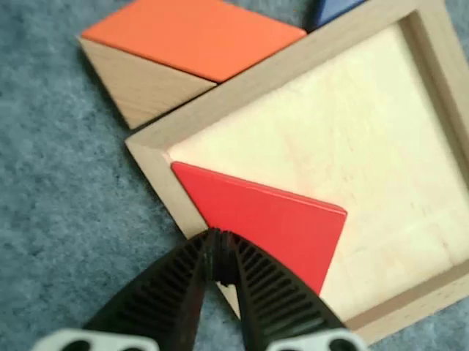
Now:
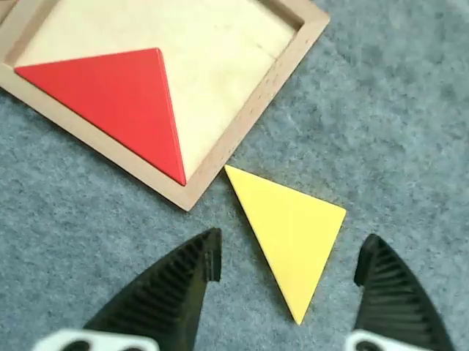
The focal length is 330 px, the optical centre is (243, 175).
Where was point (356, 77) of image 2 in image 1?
out of view
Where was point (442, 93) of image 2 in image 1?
out of view
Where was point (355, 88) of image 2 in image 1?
out of view
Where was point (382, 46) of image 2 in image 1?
out of view
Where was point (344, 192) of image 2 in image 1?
out of view
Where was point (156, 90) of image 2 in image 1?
[314, 248]
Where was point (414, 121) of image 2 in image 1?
out of view
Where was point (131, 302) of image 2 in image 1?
on the gripper
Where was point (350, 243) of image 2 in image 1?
out of view
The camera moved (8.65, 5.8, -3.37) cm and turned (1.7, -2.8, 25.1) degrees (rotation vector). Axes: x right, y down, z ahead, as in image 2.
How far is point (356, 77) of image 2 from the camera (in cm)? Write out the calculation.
Match in image 1: out of view, so can't triangulate
Estimated depth ~ 17.2 cm
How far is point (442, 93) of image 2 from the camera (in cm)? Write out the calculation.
Match in image 1: out of view, so can't triangulate
Estimated depth ~ 17.6 cm
